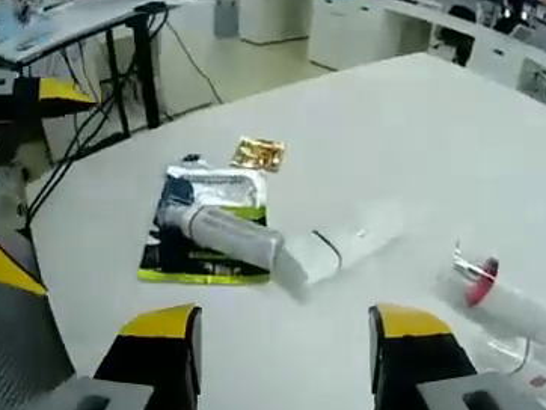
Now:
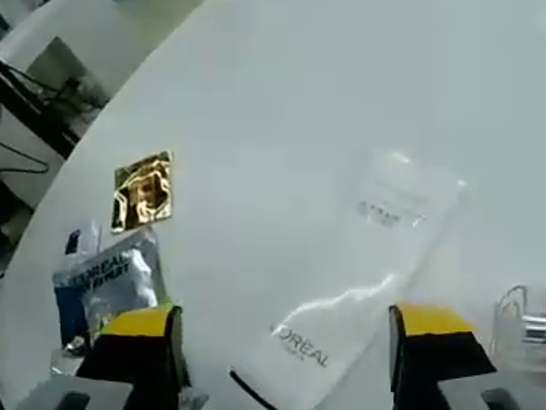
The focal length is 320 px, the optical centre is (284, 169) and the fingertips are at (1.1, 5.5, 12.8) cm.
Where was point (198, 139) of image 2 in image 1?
[304, 147]
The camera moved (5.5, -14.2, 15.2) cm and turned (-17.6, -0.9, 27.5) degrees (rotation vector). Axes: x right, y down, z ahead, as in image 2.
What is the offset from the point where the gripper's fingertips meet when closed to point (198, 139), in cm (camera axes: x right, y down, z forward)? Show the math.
Match in image 1: (304, 147)
Lens distortion: small
With the camera's turn undone = (304, 147) rotated by (17.6, 0.9, -27.5) degrees = (273, 38)
Disparity in y = 38 - 139 = -101 px
Pixels from centre = 38 - 169 = -131 px
Depth = (focal length * move down - pixels from centre * move ahead) / disparity = (320 * (-14.2) - (-131) * 15.2) / (-101) = (-4544 - (-1991.2)) / (-101) = -2552.8 / (-101) = 25.3 cm
Right of the camera: about -7.0 cm
Down from the camera: about -2.4 cm
Offset = (right, down, depth) - fingertips = (-7.0, -2.4, 25.3) - (1.1, 5.5, 12.8) = (-8.1, -7.9, 12.5) cm
If I closed now, would that point be between the fingertips? no
